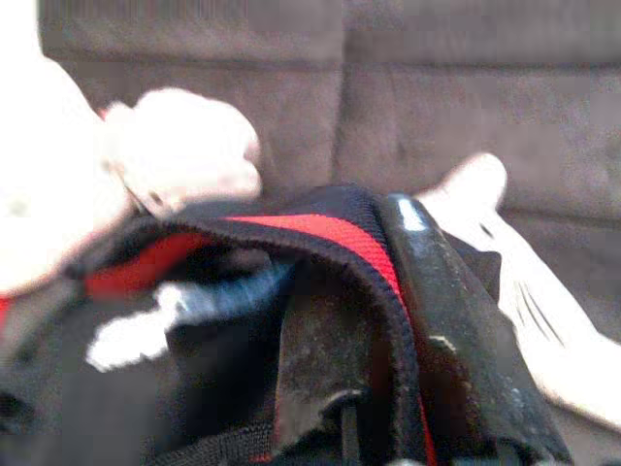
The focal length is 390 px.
distance from camera to the spot at pixel (224, 110)? (Unit: cm) Tell me briefly. Answer: About 77.5cm from the camera.
If I'm looking through this camera, how far away is the spot at pixel (485, 104)? (Unit: cm) Tell me briefly. Answer: 80.9cm from the camera.
Please verify whether the lens is less than 60cm from the spot at pixel (396, 113). Answer: No
The spot at pixel (340, 142) and the spot at pixel (248, 189): which is further from the camera? Tell me briefly. Answer: Probably the spot at pixel (340, 142).
what is distance of the spot at pixel (428, 177) to the camera
(Unit: cm) Tell me briefly. Answer: Maybe 85.0cm.
